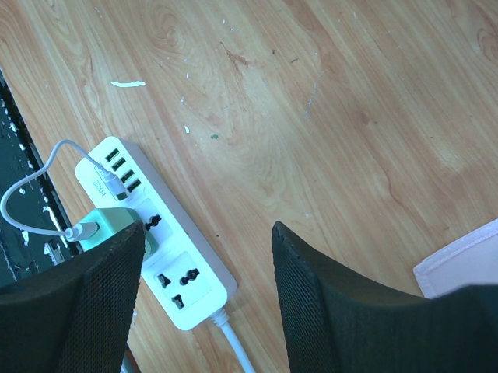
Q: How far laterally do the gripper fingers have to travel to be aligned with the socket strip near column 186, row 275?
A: Left: 2.0 cm
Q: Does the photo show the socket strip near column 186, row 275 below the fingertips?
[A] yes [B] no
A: A
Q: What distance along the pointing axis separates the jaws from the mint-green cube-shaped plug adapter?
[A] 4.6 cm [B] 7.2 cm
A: A
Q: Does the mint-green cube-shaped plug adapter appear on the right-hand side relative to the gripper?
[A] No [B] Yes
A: A
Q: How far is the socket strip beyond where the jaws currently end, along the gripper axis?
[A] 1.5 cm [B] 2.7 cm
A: B
